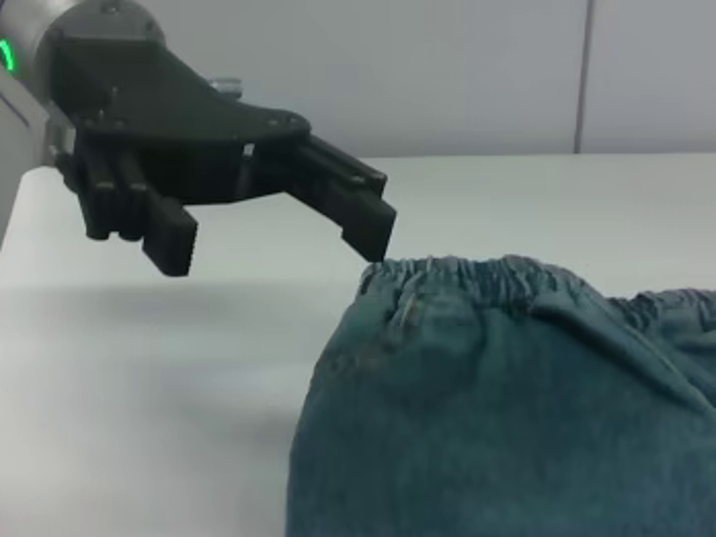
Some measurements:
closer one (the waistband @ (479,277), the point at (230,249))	the waistband @ (479,277)
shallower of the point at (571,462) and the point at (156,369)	the point at (571,462)
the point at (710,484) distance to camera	44.6 cm
